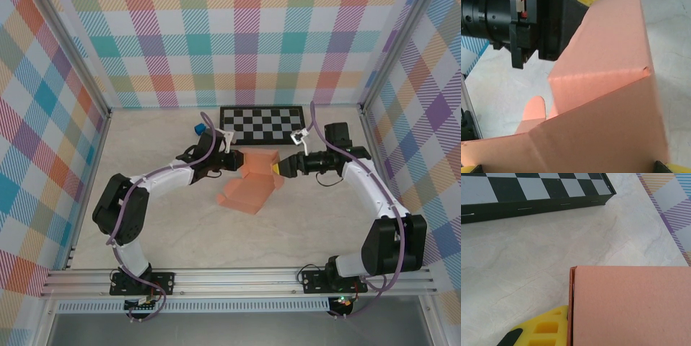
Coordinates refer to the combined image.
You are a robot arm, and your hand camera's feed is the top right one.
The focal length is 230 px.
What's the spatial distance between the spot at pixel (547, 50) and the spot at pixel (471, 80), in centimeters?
58.1 centimeters
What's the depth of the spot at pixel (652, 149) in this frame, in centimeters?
9.0 centimeters
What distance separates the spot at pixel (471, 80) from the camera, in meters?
0.706 meters
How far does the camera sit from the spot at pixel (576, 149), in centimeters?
7.8 centimeters
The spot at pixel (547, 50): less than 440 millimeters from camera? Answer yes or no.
Yes
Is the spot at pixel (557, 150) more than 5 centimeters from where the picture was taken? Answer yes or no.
Yes
